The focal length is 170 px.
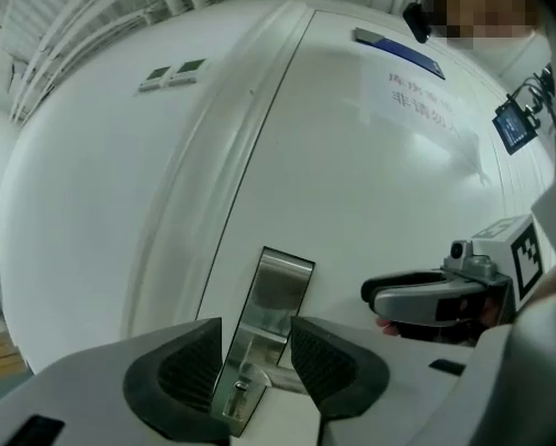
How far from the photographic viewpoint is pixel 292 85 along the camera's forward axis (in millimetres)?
267

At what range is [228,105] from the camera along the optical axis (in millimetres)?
237

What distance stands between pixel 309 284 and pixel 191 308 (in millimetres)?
163

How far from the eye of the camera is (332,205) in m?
0.220

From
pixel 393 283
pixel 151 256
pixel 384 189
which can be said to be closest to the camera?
pixel 393 283

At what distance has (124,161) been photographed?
0.246 metres

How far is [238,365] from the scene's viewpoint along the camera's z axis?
17.2cm

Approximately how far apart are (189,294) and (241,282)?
0.076 metres

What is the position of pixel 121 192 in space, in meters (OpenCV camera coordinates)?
(-0.286, -0.064, 0.231)

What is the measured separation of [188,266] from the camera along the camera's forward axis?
0.645 feet

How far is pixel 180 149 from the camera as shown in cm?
21.2

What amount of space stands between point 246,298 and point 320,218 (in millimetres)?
141

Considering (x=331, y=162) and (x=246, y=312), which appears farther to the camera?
(x=331, y=162)

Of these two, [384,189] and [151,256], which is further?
[384,189]

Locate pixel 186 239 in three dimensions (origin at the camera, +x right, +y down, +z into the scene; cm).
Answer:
(-12.0, 2.0, 20.0)

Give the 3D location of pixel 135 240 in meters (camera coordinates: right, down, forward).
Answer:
(-0.224, 0.023, 0.206)

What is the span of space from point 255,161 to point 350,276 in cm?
20.3

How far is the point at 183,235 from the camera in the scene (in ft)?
0.654

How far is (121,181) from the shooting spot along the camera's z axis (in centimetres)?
23.7

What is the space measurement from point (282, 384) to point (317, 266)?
14.2cm

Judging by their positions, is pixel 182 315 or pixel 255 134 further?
pixel 255 134

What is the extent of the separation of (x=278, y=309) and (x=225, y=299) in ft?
0.230

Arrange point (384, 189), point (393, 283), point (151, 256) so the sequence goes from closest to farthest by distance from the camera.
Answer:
1. point (393, 283)
2. point (151, 256)
3. point (384, 189)
